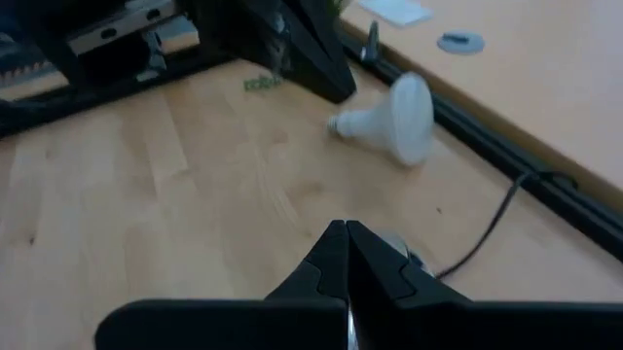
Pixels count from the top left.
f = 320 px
1. I'm wondering how far the spot at pixel 237,212 is from the spot at pixel 145,207. Give it in centimetres. Roughly is fine. Spell it out.
Eleven centimetres.
2. how far past the spot at pixel 346,84 is the spot at pixel 289,140, depth-wise
Give it in centimetres. Roughly is fine. Spell it out.
Twenty-five centimetres.
3. Quick one: the spot at pixel 466,293 nearer the lens than the spot at pixel 145,207? True or false?
True.
4. Tell which is farther away: the spot at pixel 237,212 or the spot at pixel 198,48.
The spot at pixel 198,48.
5. Can you tell how far the spot at pixel 468,160 is from the camera? Give it in centimetres. Roughly is fine. Spell it out.
Thirty-six centimetres.
